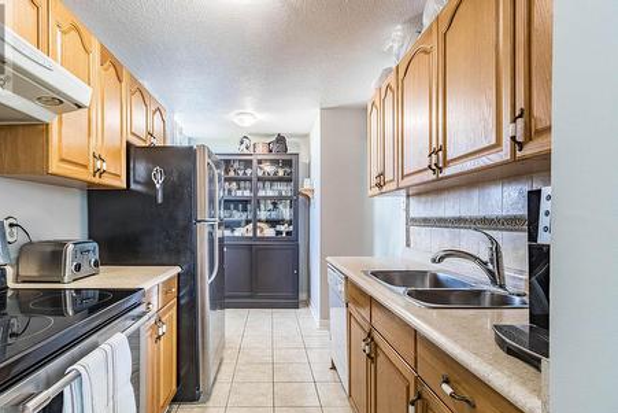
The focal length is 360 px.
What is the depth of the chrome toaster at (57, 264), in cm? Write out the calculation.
Edge pixels: (15, 263), (100, 263)
True span ≈ 39.6 cm
Span in the image = 100 - 15 = 85 px
Distance = focal length × true span / span in the image = 360 × 39.6 / 85 = 167.7 cm
